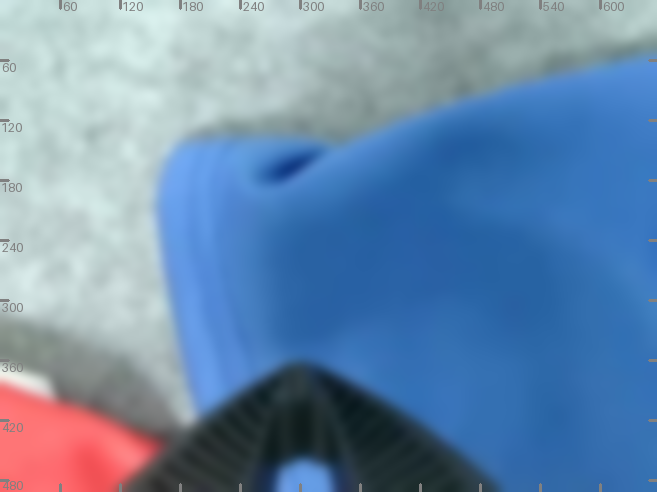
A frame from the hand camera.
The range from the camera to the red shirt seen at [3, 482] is 5 inches.
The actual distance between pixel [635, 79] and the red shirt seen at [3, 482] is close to 7 inches.
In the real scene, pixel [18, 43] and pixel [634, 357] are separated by 7 inches, point to point.
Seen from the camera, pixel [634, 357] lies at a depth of 6 inches.
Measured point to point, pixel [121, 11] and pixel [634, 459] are 7 inches apart.
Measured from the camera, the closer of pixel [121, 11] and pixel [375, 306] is pixel [375, 306].
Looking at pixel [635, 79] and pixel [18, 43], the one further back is pixel [18, 43].
